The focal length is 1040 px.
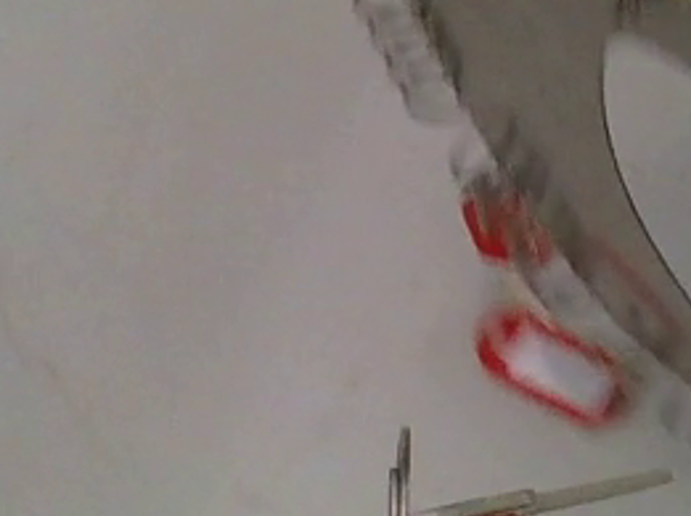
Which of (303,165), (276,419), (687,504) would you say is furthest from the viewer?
(303,165)

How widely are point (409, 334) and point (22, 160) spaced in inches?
5.76

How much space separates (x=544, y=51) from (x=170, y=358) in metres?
0.204

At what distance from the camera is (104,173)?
1.153 ft

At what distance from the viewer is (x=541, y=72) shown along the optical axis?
155 mm

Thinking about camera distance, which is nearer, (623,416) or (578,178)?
(578,178)

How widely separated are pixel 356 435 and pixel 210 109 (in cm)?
12.1

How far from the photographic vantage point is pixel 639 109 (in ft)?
1.085

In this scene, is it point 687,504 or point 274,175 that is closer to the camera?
point 687,504

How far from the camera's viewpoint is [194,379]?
12.84 inches

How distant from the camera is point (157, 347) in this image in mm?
331

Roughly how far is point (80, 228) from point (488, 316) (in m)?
0.137

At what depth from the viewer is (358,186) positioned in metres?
0.337

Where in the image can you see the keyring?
[509, 59]

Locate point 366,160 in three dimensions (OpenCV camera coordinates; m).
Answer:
(0.007, -0.032, 0.339)

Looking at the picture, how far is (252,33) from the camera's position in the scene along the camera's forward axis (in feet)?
1.180

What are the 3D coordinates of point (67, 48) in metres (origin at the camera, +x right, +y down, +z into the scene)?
(-0.098, -0.074, 0.368)

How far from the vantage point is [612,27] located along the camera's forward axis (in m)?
0.149
